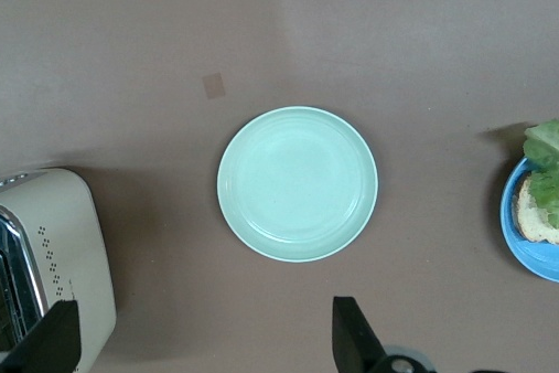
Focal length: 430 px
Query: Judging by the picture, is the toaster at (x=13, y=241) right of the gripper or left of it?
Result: left
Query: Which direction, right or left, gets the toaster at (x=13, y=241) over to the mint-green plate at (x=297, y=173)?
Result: right
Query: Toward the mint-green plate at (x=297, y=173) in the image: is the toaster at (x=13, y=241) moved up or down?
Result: up
